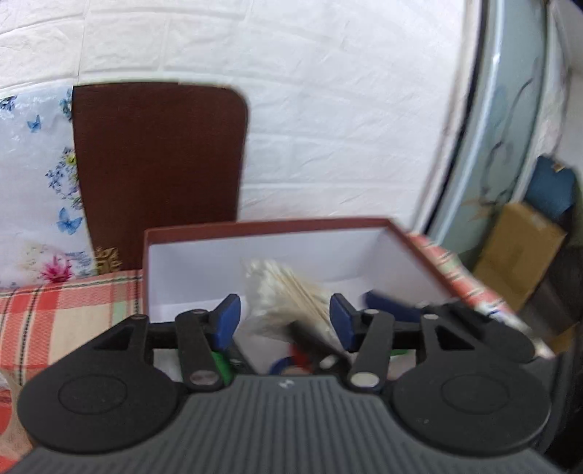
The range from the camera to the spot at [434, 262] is 27.1 cm.
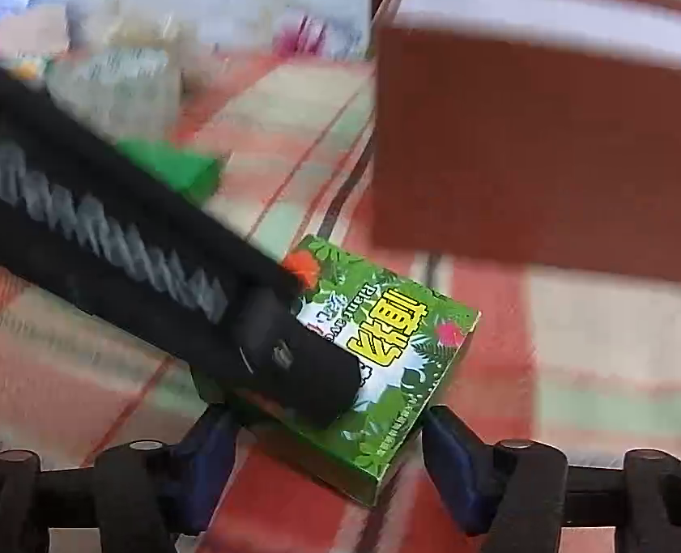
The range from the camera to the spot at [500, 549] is 6.4 cm.
